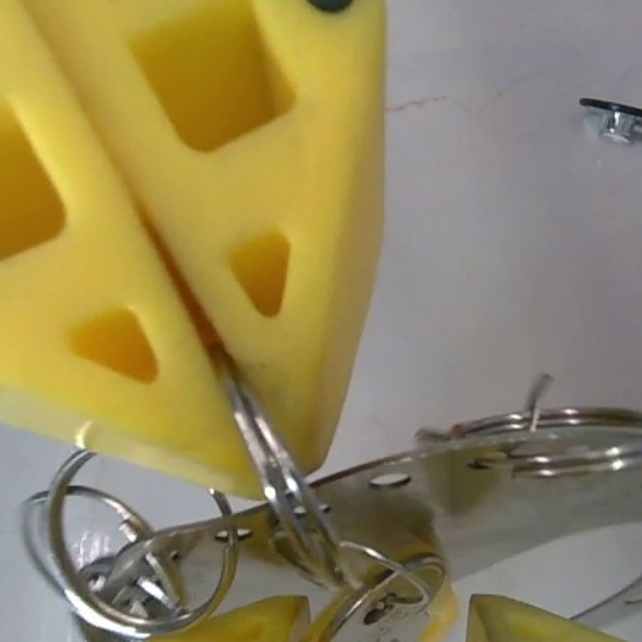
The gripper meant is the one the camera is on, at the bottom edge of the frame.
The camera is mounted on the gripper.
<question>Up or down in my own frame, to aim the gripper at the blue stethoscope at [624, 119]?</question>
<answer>Up.</answer>
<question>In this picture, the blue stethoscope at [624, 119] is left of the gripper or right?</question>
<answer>Right.</answer>
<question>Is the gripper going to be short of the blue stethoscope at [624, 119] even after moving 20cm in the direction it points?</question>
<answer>Yep.</answer>
